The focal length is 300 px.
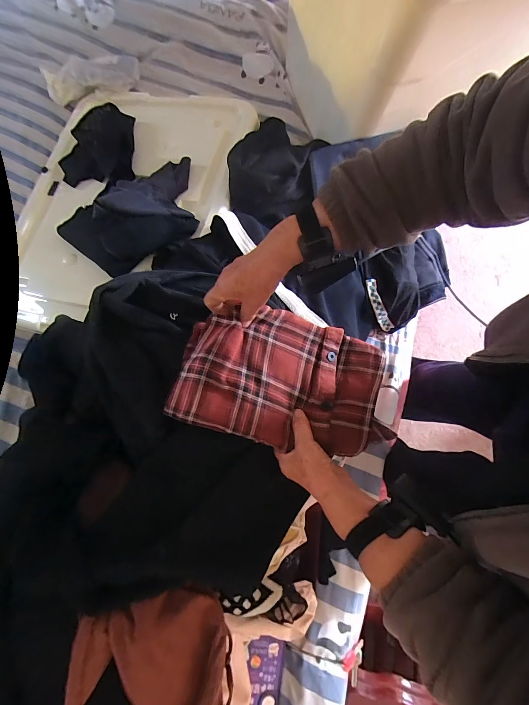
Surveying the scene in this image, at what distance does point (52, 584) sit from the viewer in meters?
0.391

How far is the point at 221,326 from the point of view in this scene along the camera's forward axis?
15.56 inches

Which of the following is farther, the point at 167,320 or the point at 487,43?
the point at 487,43

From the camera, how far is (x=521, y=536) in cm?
19.0

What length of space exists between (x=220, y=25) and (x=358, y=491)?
4.154 ft

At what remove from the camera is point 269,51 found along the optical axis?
86.1 centimetres

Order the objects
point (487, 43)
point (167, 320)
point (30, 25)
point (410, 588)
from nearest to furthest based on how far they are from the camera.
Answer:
point (410, 588), point (167, 320), point (487, 43), point (30, 25)

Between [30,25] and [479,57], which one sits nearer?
[479,57]

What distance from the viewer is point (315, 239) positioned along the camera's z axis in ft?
1.089

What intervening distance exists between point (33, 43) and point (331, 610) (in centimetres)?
159.1

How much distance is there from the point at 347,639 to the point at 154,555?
0.474 m

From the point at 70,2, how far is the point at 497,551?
152.8cm

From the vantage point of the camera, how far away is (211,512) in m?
0.418

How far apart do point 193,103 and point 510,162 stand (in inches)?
32.86

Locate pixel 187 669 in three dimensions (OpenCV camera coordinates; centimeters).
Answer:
(-9.1, 37.3, 35.7)

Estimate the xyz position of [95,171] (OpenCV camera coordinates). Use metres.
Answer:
(-0.411, -0.442, 0.740)

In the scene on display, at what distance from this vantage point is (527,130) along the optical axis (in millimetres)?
209

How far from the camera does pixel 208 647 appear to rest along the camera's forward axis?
0.382 meters

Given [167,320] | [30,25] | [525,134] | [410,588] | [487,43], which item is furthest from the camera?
[30,25]

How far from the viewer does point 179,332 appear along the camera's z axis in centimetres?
49.7

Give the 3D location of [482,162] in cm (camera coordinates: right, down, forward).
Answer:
(17.3, -15.0, 24.0)

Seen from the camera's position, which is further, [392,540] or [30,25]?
[30,25]

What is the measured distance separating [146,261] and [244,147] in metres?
0.314
